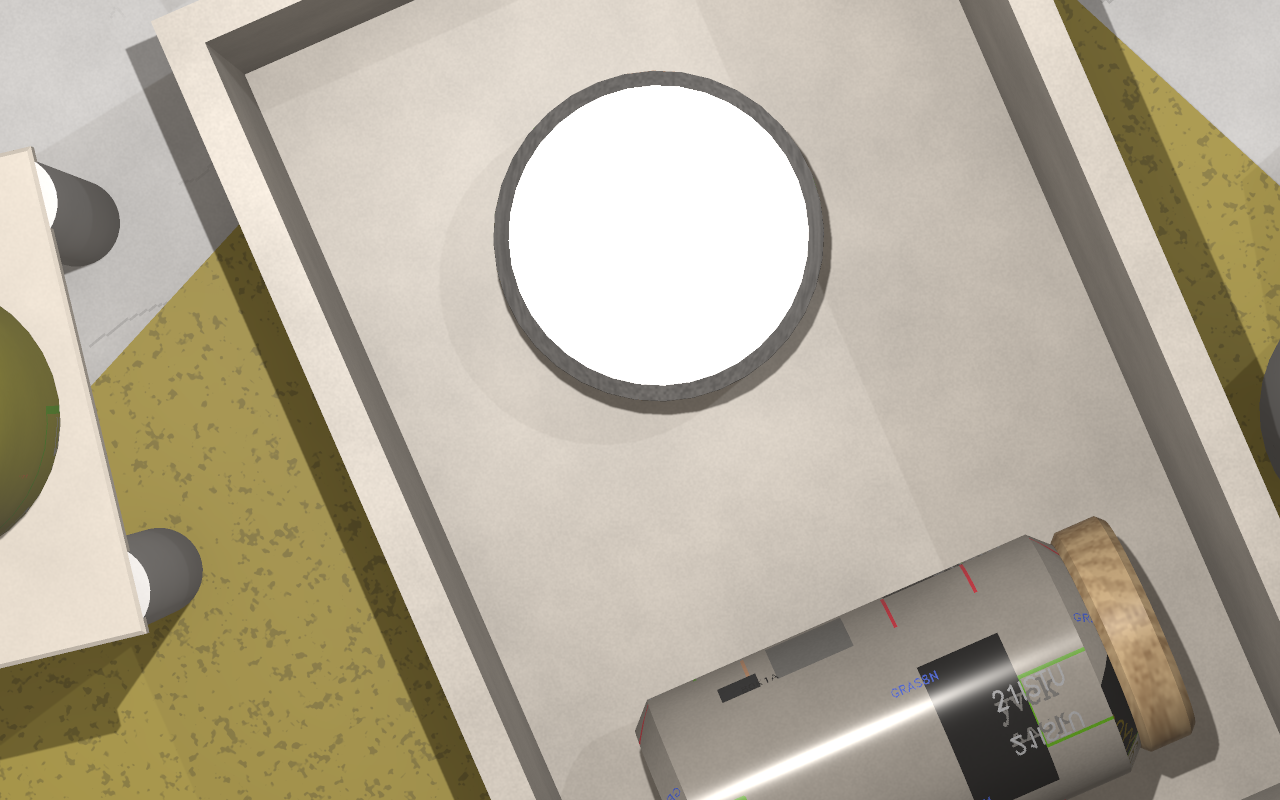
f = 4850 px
(1) Quick sanity check: the can at x=658, y=236 more than 74 cm out from the camera?
Solution: Yes
(2) How far does the camera sit from the jar at x=940, y=690?
Solution: About 121 cm
(3) Give me the depth of the point at x=1136, y=299.
Solution: About 117 cm
(4) Range to the point at x=486, y=11?
Solution: About 128 cm
